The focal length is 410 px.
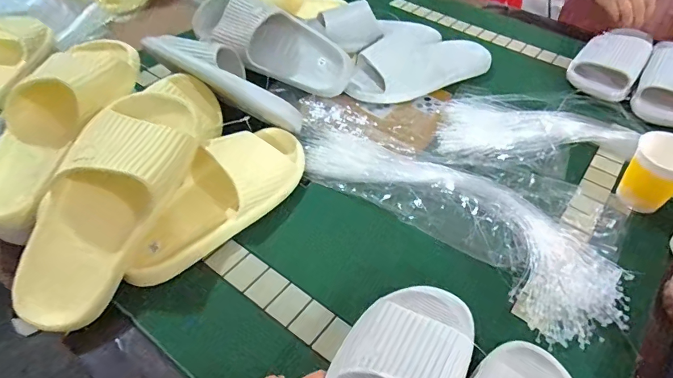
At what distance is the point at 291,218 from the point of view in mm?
499

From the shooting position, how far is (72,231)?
1.339 feet

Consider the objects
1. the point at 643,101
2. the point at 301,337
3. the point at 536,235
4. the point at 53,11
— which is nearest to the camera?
the point at 301,337

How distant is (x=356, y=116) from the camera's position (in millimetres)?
614

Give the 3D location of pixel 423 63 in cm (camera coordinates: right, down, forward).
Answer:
(14.6, -20.7, 67.6)

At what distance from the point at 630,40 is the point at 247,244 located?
687 millimetres

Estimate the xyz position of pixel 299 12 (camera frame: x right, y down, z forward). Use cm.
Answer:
(-6.7, -33.2, 80.1)

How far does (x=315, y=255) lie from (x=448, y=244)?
15.5cm

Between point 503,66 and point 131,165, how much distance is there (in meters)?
0.607

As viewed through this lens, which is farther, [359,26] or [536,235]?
[359,26]

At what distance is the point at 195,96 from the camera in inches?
23.06

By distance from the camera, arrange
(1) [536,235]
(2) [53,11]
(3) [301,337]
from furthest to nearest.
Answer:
(2) [53,11] > (1) [536,235] > (3) [301,337]

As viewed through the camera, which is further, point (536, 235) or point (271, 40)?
point (271, 40)

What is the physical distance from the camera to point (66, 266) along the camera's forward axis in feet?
1.348

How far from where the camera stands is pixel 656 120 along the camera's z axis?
60.0 cm

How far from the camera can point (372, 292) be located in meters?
0.445

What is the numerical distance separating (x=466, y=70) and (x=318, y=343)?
0.510 meters

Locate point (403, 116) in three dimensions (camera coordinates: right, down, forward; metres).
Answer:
(0.104, -0.111, 0.627)

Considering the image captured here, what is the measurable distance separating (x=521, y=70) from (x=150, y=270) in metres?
0.650

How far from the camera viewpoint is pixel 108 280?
16.66 inches

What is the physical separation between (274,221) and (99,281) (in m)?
0.180

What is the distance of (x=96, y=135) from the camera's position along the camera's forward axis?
0.425m

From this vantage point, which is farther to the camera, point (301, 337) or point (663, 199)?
point (663, 199)
